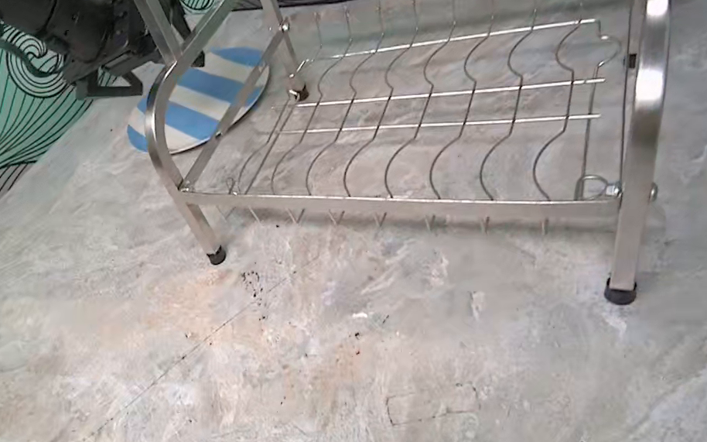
- farther of the spot at (x=288, y=102) and the spot at (x=189, y=392): spot at (x=288, y=102)
- depth at the spot at (x=559, y=229) (millimetres): 411
- sensor-to-spot at (x=484, y=93) distance (millimetres): 533
- camera-to-spot at (x=138, y=241) distance (millimetres): 518
- depth of the spot at (x=698, y=38) (millimetres): 510
